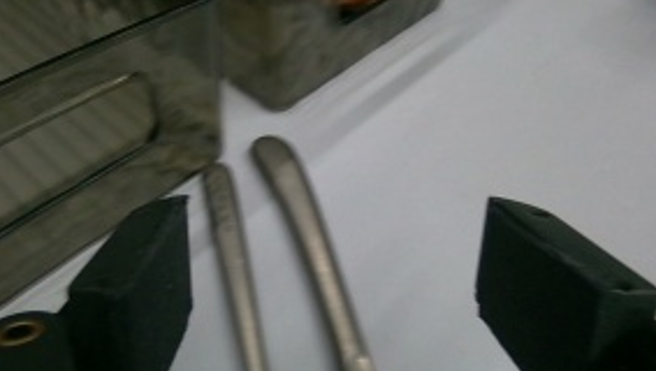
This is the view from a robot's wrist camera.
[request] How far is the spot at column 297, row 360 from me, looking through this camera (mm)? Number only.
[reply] 164
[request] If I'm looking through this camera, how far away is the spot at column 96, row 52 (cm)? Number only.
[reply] 14.0
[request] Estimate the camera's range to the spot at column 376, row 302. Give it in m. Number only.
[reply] 0.182
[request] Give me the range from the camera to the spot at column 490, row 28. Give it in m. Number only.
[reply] 0.308
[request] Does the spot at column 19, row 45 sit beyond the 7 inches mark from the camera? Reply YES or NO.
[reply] YES
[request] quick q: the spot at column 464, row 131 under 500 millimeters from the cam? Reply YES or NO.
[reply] YES
